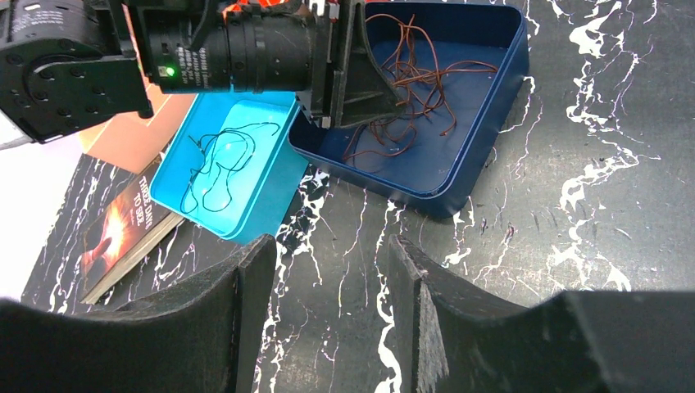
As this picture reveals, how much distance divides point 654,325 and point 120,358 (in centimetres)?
6.4

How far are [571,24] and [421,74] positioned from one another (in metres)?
0.144

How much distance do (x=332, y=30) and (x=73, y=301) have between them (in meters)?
0.603

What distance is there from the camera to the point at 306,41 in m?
0.252

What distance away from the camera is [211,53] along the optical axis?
0.230 meters

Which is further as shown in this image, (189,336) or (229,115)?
(229,115)

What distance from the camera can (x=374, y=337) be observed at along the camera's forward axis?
0.319 m

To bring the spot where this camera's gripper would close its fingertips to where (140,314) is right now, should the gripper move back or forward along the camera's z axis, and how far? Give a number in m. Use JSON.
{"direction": "back", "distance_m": 0.086}

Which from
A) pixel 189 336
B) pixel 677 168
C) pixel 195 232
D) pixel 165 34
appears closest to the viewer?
pixel 189 336

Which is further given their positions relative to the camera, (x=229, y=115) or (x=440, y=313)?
(x=229, y=115)

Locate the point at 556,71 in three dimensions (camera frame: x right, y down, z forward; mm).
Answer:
(189, -117, 321)

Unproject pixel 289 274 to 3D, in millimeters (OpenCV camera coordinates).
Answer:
(-63, 80, 384)

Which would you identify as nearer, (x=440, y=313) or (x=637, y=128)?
(x=440, y=313)

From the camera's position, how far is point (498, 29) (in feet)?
1.079

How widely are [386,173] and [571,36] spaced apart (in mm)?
212

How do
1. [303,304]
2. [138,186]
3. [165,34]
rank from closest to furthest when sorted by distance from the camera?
[165,34] < [303,304] < [138,186]

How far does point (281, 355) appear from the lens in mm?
357

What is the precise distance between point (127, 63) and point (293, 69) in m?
0.105

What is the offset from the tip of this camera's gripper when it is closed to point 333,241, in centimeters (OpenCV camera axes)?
(-0.7, 2.5, 22.3)

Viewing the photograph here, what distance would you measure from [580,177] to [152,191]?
47.4 cm

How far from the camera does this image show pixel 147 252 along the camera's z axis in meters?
0.512

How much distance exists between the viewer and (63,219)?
66.7 cm

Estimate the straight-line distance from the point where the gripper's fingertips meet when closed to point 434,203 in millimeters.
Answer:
163

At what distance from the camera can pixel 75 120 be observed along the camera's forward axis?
212 mm

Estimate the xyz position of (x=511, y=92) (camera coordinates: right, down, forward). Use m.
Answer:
(0.147, -0.097, 0.317)

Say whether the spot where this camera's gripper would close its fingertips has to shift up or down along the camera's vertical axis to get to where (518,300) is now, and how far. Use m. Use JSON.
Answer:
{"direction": "down", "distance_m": 0.061}

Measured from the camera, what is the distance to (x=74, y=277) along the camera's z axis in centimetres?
58.3
